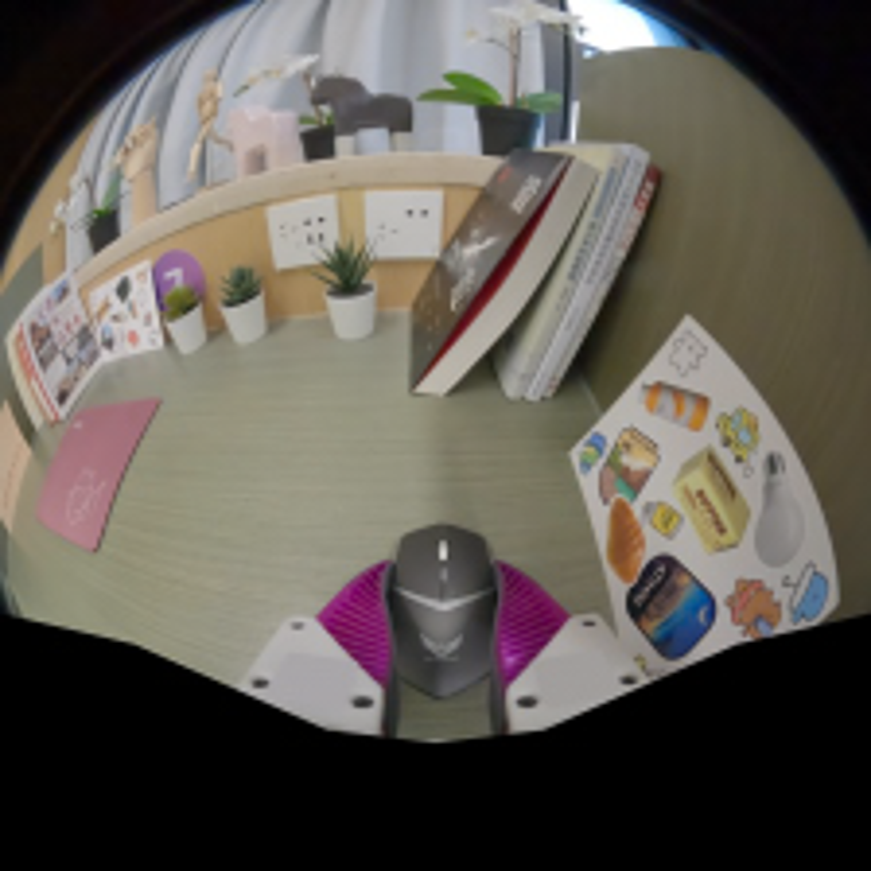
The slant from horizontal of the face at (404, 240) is 89°.
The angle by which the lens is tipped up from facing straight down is 42°.
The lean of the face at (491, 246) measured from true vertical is 27°.
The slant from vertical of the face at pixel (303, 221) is 1°.
